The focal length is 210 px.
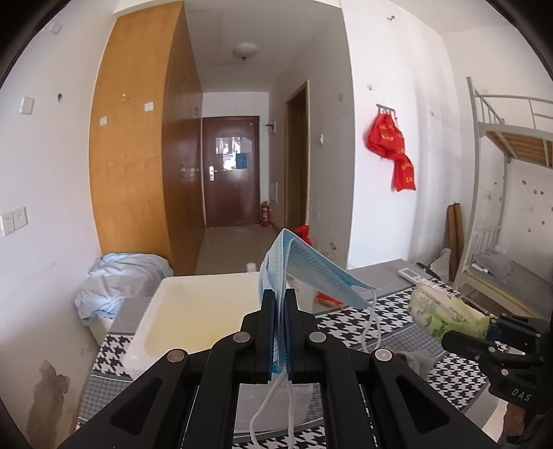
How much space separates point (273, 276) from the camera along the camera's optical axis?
12.5 cm

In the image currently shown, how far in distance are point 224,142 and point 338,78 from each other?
2.627 meters

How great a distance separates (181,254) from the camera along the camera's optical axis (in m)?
1.639

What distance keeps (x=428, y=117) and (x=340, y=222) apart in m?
1.390

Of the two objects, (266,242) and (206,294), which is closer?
(206,294)

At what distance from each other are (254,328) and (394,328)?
42.2 centimetres

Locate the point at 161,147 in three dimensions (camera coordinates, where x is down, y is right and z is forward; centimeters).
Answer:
(-58.0, -73.4, 109.7)

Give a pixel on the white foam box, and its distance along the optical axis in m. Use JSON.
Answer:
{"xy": [194, 311], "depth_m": 0.281}

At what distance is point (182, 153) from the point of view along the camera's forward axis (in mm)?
1784

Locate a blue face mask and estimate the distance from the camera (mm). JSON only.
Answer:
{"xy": [311, 272], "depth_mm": 149}

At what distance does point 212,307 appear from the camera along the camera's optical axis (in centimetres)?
29.1

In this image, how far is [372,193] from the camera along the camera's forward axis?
145.2 cm

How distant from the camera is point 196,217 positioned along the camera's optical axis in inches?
106.11

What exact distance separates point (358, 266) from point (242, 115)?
328.6 cm

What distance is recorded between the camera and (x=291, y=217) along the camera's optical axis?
9.784 ft

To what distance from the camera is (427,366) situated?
0.794ft

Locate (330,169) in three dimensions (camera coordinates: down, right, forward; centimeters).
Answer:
(-60.4, 43.9, 169.6)

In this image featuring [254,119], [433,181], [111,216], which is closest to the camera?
[111,216]

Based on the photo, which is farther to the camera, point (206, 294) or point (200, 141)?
point (200, 141)
